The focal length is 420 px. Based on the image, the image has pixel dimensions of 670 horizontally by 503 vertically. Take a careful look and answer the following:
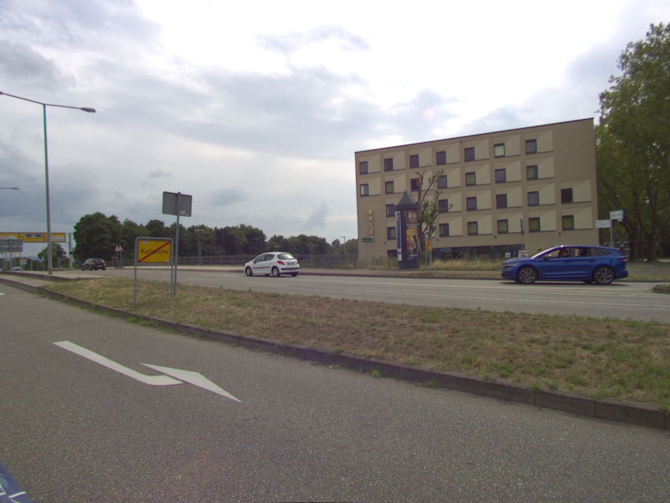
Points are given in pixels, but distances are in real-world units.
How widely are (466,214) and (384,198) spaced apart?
9.85 metres

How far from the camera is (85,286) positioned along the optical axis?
54.2 feet

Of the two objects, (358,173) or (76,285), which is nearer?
(76,285)

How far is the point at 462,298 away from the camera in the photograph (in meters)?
11.7

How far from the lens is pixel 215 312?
9.11m

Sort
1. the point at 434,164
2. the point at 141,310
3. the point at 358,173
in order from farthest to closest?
the point at 358,173
the point at 434,164
the point at 141,310

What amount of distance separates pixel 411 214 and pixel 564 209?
80.7ft

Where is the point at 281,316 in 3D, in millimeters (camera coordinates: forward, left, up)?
(8171, 1053, -1246)

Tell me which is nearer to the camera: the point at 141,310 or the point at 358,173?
the point at 141,310

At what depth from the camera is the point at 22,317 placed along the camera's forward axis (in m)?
10.4

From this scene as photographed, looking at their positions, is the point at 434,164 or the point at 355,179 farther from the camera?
the point at 355,179

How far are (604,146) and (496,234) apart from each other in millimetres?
17979

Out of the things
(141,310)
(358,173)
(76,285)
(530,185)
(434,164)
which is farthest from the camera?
(358,173)

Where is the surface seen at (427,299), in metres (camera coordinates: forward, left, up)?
(11.37, -2.48, -1.24)

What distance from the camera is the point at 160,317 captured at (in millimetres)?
8997

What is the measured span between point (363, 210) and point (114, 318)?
44.0m

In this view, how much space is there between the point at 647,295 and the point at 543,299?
12.0ft

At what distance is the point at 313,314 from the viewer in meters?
8.23

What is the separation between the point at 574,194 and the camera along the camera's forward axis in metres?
44.7

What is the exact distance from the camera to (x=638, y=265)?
16.9 meters

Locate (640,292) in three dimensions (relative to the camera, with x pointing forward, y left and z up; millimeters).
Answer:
(13259, -9334, -1226)

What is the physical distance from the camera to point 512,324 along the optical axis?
6445 millimetres

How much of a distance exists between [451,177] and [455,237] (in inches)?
263
